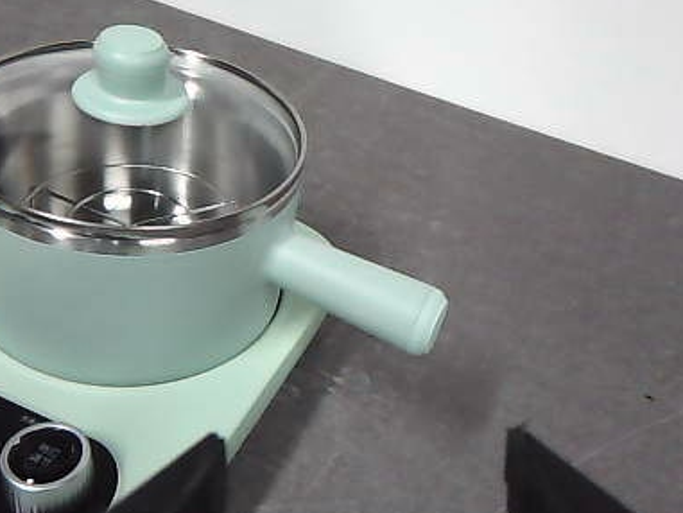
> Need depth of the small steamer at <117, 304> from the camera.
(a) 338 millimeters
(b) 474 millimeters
a
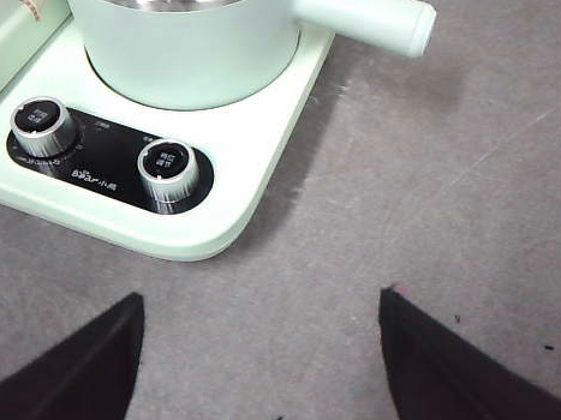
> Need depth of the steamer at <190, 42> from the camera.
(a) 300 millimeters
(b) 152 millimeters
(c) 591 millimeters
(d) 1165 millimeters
a
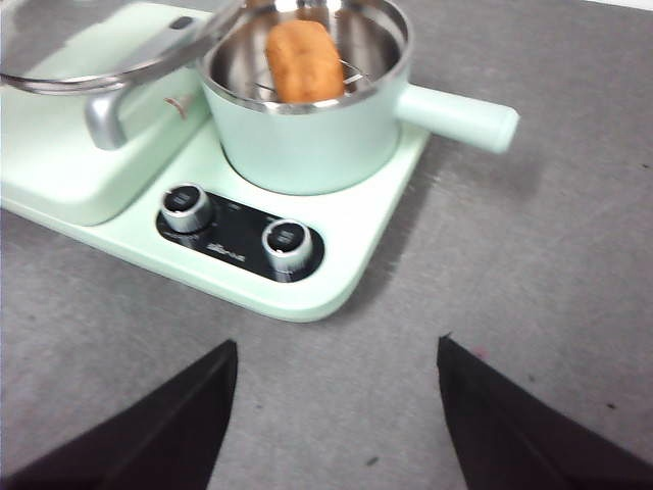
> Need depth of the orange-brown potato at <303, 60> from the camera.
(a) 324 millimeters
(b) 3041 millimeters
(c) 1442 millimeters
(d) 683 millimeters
a
